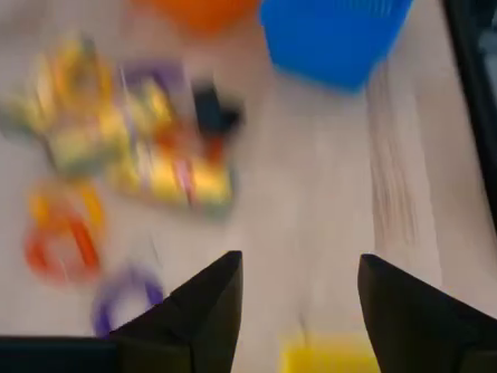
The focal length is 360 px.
> Could you tell me the side and height adjustment to line the gripper up with the blue basket at (332, 37)? Round it.
The sideways and vertical offset from the gripper's axis to the blue basket at (332, 37) is 2 in right and 3 in up.
> sideways + vertical offset from gripper axis to the yellow basket at (330, 366)
Round it.
To center the yellow basket at (330, 366) on the tool axis, the gripper moves 1 in right and 4 in down.
> For a straight-on approach to the orange plastic basket at (202, 17), what lateral and vertical repositioning does the gripper need first? Round it.
The planar move that aligns the end effector with the orange plastic basket at (202, 17) is 3 in left and 4 in up.
> what depth is the orange plastic basket at (202, 17) at
Round it.
The orange plastic basket at (202, 17) appears at a camera distance of 14 in.
